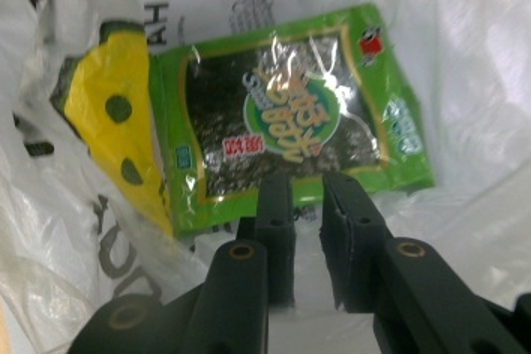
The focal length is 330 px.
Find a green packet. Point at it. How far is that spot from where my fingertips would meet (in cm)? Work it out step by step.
Where the fingertips would meet: pixel (302, 198), depth ≈ 11.2 cm
Green packet: pixel (285, 99), depth ≈ 17.0 cm
Ahead = object depth - fingertip depth = 17.0 - 11.2 = 5.8 cm
Right of the fingertips ≈ -0.4 cm
Down from the fingertips ≈ -4.8 cm
Straight-line distance = √(ahead² + right² + down²) = √(5.8² + (-0.4)² + (-4.8)²) = 7.5 cm
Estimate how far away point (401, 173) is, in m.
0.149
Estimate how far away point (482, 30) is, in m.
0.195
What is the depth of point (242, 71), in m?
0.175
